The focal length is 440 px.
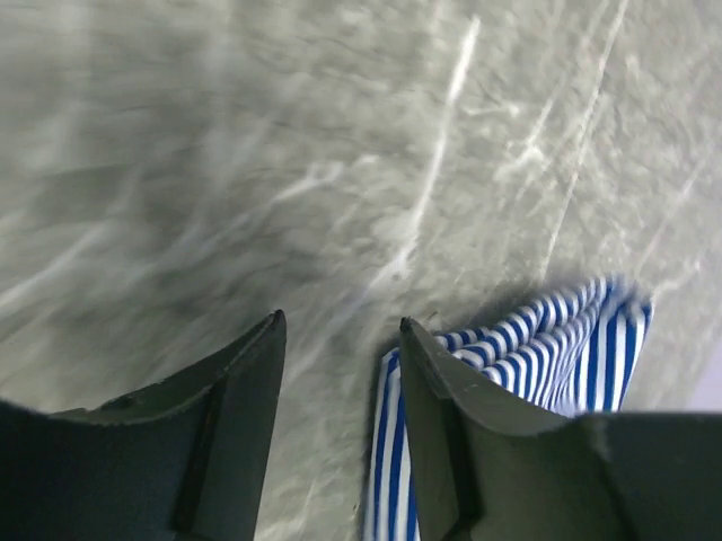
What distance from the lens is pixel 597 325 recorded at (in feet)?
0.922

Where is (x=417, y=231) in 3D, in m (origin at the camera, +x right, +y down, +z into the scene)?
(0.024, -0.017, 0.183)

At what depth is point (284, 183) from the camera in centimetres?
14.1

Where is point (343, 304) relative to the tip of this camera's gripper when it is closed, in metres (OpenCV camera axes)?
(0.000, -0.005, 0.023)

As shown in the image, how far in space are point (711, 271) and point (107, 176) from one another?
55.2 cm

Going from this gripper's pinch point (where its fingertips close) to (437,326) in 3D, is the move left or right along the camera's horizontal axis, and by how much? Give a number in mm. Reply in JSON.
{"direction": "right", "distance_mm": 43}

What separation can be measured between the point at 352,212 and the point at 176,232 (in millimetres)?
61

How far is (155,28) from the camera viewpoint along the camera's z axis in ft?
0.349

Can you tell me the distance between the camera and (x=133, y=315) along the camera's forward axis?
0.417 feet

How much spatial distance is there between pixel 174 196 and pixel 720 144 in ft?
1.357

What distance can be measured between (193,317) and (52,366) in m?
0.039

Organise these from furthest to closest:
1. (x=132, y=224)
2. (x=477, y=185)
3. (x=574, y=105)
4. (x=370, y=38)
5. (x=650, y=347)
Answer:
(x=650, y=347) → (x=574, y=105) → (x=477, y=185) → (x=370, y=38) → (x=132, y=224)

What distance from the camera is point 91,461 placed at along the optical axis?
50mm

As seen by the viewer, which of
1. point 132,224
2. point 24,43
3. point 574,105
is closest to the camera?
point 24,43

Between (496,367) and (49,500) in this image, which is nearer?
(49,500)

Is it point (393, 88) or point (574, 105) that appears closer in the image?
point (393, 88)

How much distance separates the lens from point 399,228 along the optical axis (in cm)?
17.6

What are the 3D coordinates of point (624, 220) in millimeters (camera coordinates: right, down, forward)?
(177, -36, 293)

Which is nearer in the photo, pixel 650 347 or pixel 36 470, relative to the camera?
pixel 36 470

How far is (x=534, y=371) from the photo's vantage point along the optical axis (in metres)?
0.237

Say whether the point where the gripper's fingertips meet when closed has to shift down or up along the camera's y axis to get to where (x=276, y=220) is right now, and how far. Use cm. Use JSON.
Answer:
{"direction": "up", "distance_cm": 3.5}

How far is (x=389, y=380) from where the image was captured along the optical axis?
7.67 inches

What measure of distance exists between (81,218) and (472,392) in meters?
0.103

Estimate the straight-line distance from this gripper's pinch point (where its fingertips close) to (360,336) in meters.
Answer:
0.036

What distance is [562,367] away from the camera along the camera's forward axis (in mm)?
262

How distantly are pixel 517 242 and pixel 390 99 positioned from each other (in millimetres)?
112

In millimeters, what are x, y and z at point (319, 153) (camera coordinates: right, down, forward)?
(-13, -39, 144)
